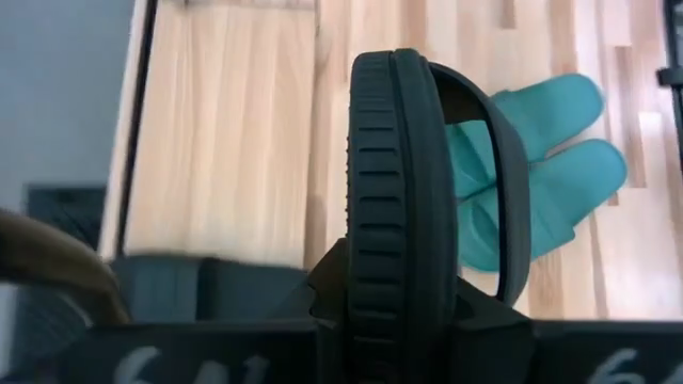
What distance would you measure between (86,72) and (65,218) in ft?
2.669

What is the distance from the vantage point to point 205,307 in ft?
1.091

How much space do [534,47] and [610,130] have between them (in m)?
0.163

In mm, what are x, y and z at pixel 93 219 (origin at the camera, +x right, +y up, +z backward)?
(-483, -46, -660)

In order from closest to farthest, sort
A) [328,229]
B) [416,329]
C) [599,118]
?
[416,329], [328,229], [599,118]

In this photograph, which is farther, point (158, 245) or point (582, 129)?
point (582, 129)

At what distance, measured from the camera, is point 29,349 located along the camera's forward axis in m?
0.620

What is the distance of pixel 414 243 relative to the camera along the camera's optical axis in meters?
0.065

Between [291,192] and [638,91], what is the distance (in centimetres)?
52.7

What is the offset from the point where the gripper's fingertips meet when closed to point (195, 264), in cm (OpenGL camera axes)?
(-15.1, -4.6, -21.7)

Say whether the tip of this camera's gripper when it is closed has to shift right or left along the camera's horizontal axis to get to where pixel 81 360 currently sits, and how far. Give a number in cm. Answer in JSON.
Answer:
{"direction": "left", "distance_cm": 3.7}

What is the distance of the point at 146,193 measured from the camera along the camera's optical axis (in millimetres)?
393

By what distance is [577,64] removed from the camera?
504 millimetres

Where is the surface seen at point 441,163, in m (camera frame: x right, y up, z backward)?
(0.019, 0.006, -0.069)

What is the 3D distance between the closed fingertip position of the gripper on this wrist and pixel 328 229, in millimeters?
336

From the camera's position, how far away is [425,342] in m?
0.062

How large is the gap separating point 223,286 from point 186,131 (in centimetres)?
18.8

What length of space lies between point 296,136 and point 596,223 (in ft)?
1.374

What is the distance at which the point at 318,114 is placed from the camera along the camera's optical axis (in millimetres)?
468

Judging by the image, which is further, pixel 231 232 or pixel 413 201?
pixel 231 232

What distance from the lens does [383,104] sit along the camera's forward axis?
0.249 ft

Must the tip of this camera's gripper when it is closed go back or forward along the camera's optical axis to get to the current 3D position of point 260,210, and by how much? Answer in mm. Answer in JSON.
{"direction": "forward", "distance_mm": 288}

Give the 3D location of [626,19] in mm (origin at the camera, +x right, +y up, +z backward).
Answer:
(432, 268, -522)

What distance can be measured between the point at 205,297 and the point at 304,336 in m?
0.338

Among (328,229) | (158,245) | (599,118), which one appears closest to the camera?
(158,245)

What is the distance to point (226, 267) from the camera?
356 millimetres

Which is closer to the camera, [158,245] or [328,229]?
[158,245]
